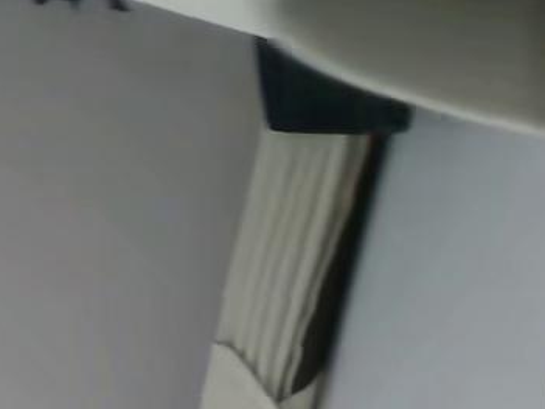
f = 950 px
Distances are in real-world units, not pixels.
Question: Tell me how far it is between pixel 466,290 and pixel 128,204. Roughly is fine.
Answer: 0.7 m

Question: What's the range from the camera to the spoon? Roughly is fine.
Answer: no spoon in view

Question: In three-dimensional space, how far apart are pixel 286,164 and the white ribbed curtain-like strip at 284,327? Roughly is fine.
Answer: 0.2 m

